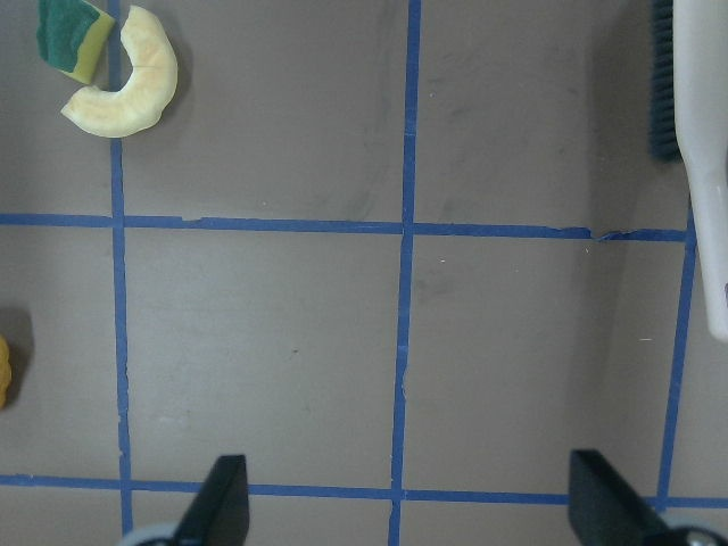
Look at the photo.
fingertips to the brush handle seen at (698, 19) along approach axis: 23 centimeters
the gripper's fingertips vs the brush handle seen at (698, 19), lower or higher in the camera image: lower
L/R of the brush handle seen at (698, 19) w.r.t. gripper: right
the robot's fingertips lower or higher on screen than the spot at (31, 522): higher
